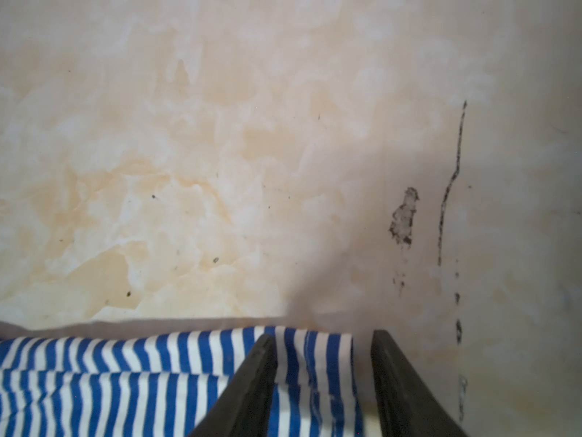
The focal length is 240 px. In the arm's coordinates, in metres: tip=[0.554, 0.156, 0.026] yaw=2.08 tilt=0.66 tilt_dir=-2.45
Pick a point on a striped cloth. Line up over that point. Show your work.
Striped cloth: at (72, 386)
Where the gripper would land: (320, 354)
Error right in the picture ≈ -0.115 m
Error up in the picture ≈ -0.019 m
Picture right, in the arm's axes = (cos(yaw), sin(yaw)) = (cos(2.08), sin(2.08)) = (-0.487, 0.873)
Picture up, in the arm's axes = (-sin(yaw), cos(yaw)) = (-0.873, -0.487)
Move = error right × picture right + error up × picture up = -0.115 × (-0.487, 0.873) + (-0.019) × (-0.873, -0.487) = (0.073, -0.091) m
Goal = tip + move = (0.554, 0.156) + (0.073, -0.091) = (0.627, 0.065) m
Length of the move = √(0.073² + (-0.091)²) = 0.117 m
Lined up before the move (within 0.02 m)? 0.117 ≥ 0.02, so no
